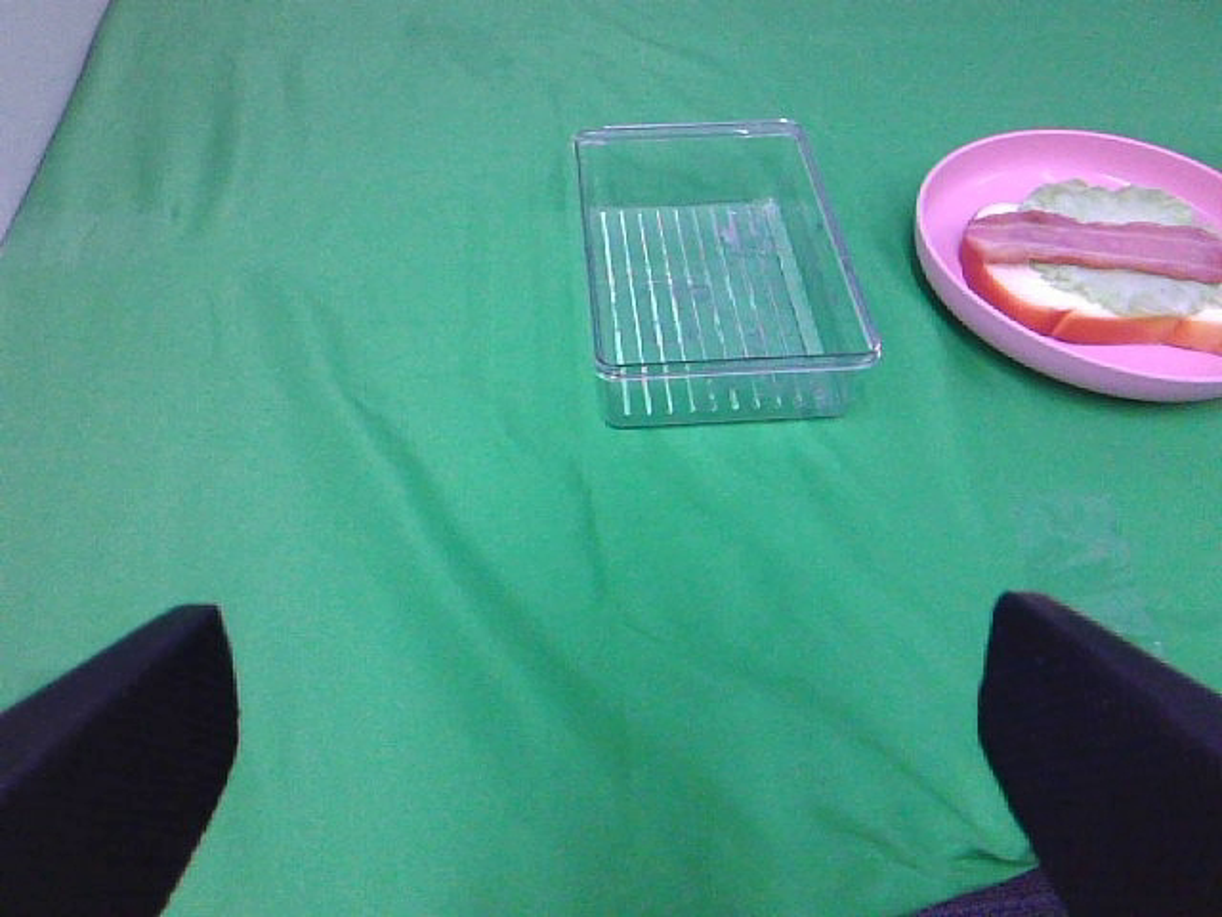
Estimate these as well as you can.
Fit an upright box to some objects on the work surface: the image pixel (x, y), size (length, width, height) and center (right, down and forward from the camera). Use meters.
clear plastic container: [722, 281], [0.192, 0.130, 0.047], [0.053, -0.104, 0.503] m

